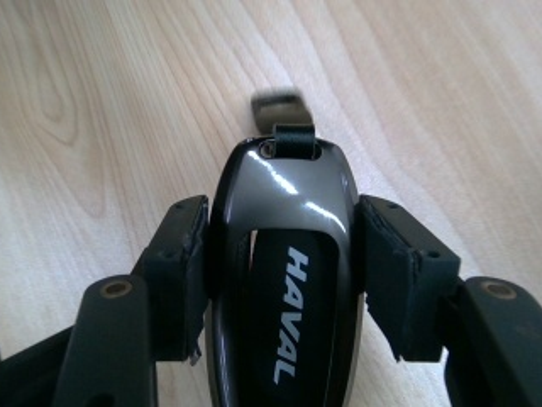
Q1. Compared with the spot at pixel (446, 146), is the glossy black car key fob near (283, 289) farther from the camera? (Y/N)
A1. N

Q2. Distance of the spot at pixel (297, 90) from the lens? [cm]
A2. 15.8 cm

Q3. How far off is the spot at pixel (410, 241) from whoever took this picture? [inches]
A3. 2.9 in

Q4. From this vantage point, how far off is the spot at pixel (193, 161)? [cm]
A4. 15.6 cm

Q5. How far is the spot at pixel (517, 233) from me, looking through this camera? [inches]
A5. 5.7 in

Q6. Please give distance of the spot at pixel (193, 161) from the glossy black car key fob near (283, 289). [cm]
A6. 9.1 cm

